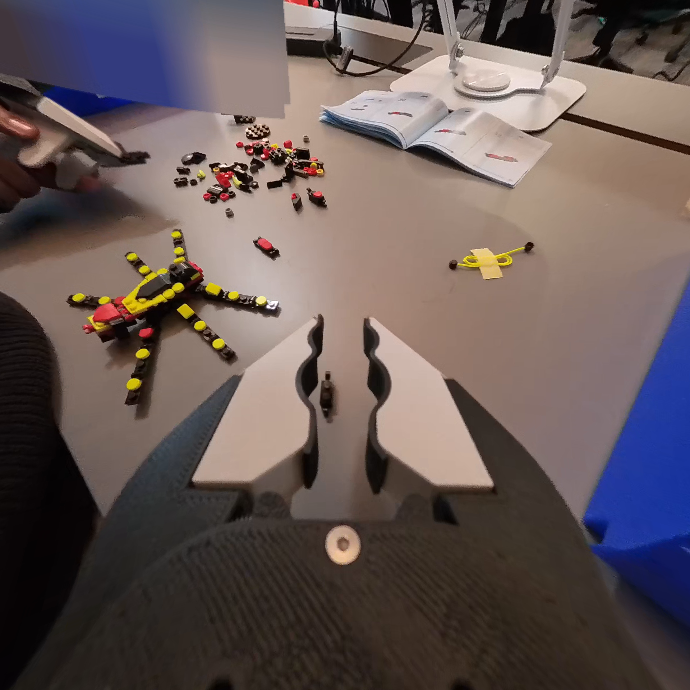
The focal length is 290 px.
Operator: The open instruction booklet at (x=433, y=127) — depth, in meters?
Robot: It's 0.354m away.
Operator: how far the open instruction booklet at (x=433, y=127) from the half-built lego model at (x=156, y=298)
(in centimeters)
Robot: Looks like 36.6cm.
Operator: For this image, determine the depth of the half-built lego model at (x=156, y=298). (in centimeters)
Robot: Depth: 21.5cm.
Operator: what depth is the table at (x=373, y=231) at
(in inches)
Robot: Somewhere near 10.7in.
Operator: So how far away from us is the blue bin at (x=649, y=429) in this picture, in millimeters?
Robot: 144mm from the camera.
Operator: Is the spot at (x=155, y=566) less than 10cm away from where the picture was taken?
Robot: yep
